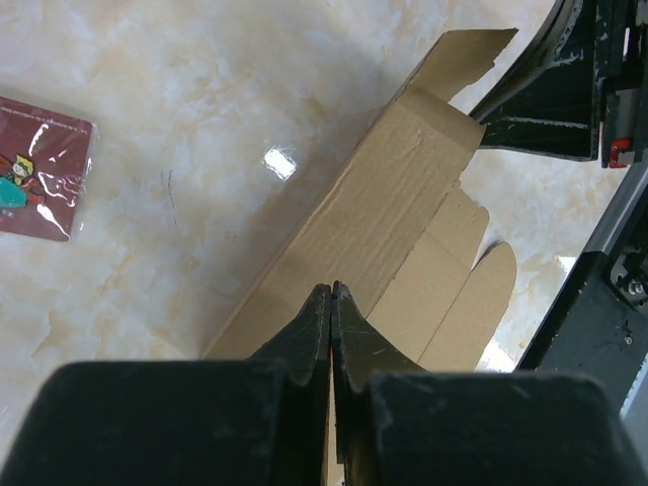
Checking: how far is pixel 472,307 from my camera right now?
33.0 centimetres
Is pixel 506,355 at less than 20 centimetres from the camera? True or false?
false
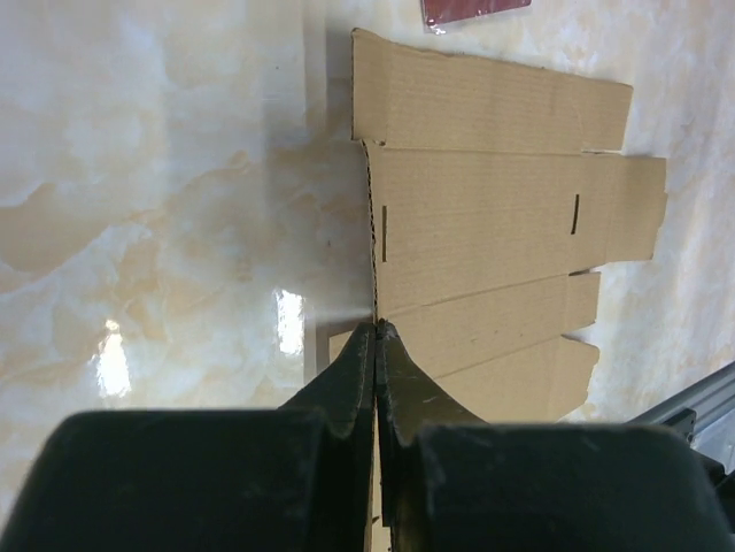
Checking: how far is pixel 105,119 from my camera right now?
16.2 centimetres
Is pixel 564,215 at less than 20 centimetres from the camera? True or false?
false
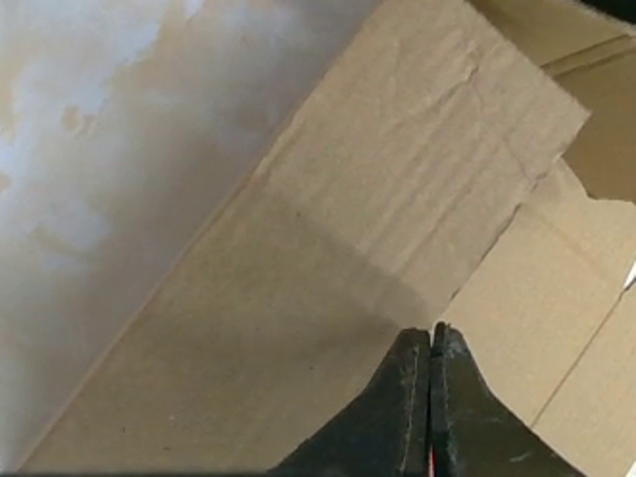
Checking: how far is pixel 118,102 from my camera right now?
22.9 centimetres
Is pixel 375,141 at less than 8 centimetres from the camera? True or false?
false
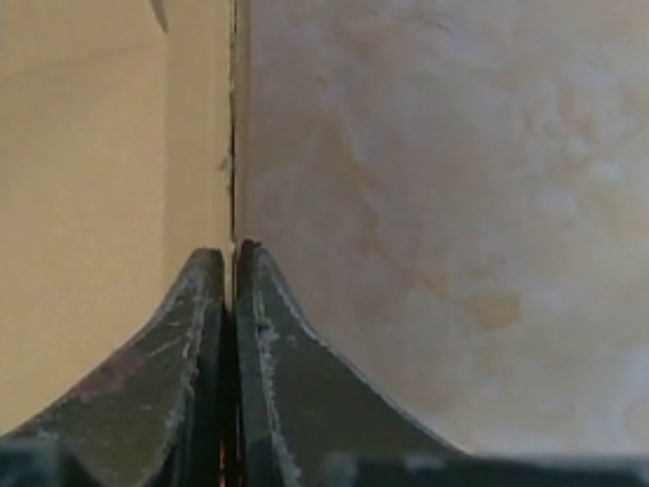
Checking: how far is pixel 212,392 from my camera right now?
9.0 centimetres
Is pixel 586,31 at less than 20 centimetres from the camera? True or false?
false
